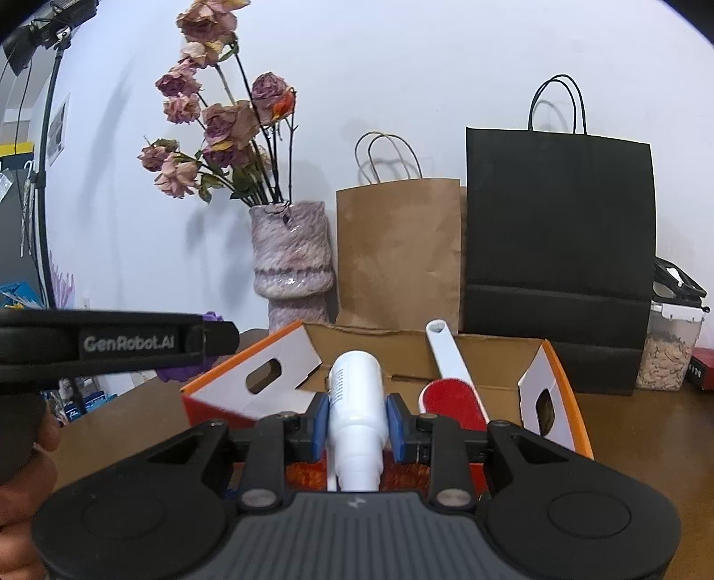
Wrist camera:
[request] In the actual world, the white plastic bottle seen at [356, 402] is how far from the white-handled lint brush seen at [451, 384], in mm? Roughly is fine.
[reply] About 187 mm
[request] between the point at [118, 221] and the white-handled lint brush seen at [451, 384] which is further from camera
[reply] The point at [118, 221]
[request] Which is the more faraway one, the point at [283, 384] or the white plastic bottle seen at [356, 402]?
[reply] The point at [283, 384]
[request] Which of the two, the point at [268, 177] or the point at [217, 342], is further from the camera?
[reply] The point at [268, 177]
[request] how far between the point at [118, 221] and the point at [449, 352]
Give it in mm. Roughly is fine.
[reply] About 1134 mm
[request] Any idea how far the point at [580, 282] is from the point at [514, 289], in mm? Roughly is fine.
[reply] About 87 mm
